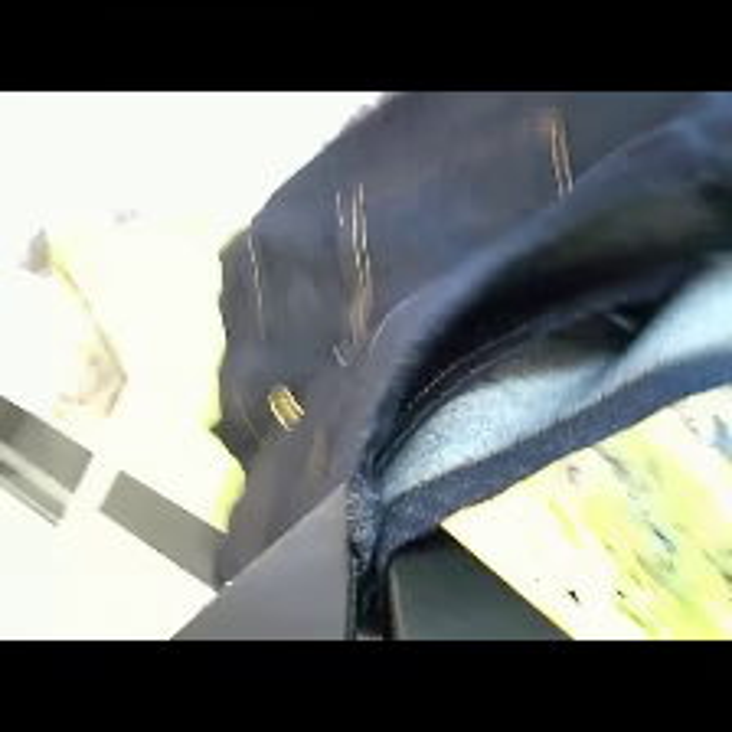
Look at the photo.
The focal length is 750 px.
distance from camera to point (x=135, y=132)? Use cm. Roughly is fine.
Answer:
70
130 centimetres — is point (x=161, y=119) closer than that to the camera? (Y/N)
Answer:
Y
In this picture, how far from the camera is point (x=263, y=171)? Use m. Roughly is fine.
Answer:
0.61
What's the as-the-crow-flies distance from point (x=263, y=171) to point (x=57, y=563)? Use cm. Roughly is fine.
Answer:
36
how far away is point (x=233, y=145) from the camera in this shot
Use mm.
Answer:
636
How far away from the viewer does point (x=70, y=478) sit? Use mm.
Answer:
629
